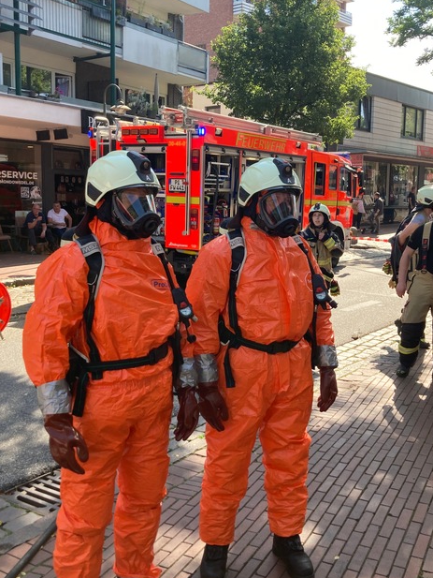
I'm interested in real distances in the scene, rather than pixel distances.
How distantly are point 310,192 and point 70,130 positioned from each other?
25.1ft

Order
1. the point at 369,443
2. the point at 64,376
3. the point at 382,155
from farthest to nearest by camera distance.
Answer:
the point at 382,155 > the point at 369,443 > the point at 64,376

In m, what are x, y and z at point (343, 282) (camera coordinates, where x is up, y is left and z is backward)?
(0.14, -2.65, -12.92)

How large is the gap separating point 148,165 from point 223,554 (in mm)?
1876

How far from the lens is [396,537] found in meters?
3.41

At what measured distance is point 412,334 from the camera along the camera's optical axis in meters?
6.20

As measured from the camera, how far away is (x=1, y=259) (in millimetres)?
15242

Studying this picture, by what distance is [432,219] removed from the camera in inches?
250

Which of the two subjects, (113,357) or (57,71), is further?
(57,71)

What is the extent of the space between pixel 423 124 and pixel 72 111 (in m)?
25.6

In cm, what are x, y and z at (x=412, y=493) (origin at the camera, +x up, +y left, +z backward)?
(-128, -123, -392)

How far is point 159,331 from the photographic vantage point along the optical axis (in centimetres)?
260

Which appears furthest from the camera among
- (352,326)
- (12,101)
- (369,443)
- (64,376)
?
(12,101)

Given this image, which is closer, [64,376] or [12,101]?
[64,376]

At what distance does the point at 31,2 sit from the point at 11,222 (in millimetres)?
5799

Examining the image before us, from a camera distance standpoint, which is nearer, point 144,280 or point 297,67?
point 144,280

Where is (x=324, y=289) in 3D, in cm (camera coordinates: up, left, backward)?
(0, -56, -320)

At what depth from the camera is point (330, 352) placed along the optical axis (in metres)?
3.24

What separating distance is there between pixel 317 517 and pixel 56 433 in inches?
73.5

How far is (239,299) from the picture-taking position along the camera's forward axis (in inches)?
115

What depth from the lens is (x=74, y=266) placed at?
8.00 ft

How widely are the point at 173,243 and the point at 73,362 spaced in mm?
7908

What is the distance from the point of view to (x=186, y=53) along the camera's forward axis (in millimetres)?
21607
